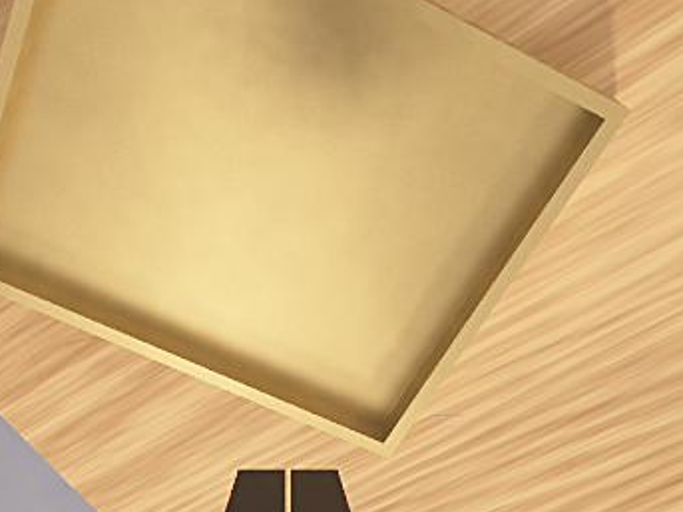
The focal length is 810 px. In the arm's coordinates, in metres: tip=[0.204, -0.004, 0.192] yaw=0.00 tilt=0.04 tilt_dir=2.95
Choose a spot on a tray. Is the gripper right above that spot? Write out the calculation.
Tray: pixel (261, 156)
Going straight down, the gripper lands at: (308, 196)
Error right in the picture: about -0.013 m
Error up in the picture: about 0.011 m
Picture right, in the arm's axes = (cos(yaw), sin(yaw)) = (cos(0.00), sin(0.00)) = (1.000, 0.000)
Picture up, in the arm's axes = (-sin(yaw), cos(yaw)) = (0.000, 1.000)
Move = error right * picture right + error up * picture up = -0.013 * (1.000, 0.000) + 0.011 * (0.000, 1.000) = (-0.013, 0.011) m
Goal = tip + move = (0.204, -0.004) + (-0.013, 0.011) = (0.191, 0.007) m
Length of the move = sqrt((-0.013)^2 + 0.011^2) = 0.017 m
Lined up (within 0.02 m)? 0.017 < 0.02, so yes
